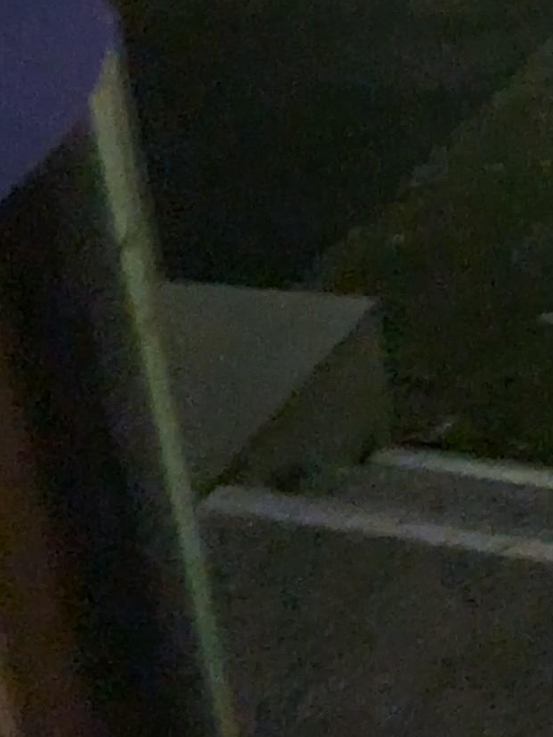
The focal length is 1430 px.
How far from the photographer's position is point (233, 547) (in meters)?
2.38

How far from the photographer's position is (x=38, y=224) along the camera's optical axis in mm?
1146

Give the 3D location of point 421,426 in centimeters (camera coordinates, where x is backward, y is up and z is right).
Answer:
(-336, -14, 34)

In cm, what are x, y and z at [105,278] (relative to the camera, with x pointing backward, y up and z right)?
(-122, 8, -14)

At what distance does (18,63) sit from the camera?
4.09 feet

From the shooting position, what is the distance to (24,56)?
4.11ft

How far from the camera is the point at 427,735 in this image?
6.24 ft

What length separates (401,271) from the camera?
168 inches

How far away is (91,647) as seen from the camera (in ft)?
4.25

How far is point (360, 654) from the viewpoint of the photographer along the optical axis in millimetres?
2070

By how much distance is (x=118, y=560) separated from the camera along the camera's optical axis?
1304 mm
